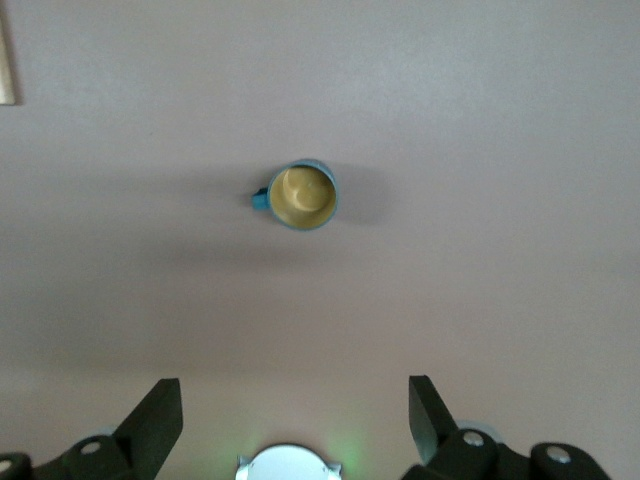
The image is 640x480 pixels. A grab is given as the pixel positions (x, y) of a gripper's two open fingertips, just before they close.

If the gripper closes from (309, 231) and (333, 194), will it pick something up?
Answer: No

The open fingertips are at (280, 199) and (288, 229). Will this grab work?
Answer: No

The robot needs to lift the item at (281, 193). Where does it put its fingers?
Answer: [[268, 173], [287, 184]]

